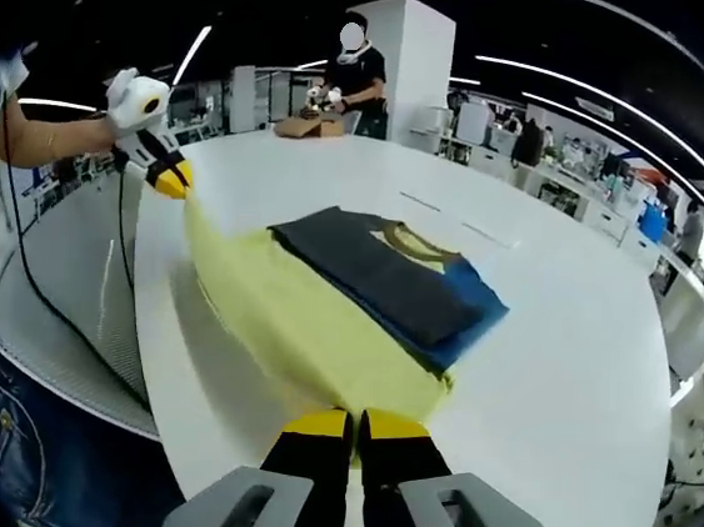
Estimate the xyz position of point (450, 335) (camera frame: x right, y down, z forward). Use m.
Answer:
(0.102, 0.073, 0.250)

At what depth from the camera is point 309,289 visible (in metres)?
0.293

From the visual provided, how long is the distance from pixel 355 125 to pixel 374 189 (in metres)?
1.103

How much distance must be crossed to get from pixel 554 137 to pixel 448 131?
3.879 metres

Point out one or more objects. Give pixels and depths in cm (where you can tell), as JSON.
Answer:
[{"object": "yellow cloth", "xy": [291, 317]}, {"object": "table", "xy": [567, 385], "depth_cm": 19.5}]

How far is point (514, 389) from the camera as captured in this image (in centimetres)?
19.8

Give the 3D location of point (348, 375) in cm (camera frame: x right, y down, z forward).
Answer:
(-0.3, 9.2, 20.5)

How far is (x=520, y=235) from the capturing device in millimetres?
493

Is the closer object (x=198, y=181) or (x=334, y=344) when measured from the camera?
(x=334, y=344)

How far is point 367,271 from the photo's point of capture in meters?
0.328

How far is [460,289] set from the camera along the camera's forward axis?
31.2cm

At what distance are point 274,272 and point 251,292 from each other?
0.158 m

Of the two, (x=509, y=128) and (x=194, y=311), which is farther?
(x=509, y=128)

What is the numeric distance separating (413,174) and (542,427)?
74.5 centimetres

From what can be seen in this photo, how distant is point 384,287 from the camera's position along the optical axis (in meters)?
0.305

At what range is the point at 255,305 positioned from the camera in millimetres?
150

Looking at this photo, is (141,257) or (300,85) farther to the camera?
(300,85)

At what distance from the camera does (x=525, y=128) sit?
1.627 m
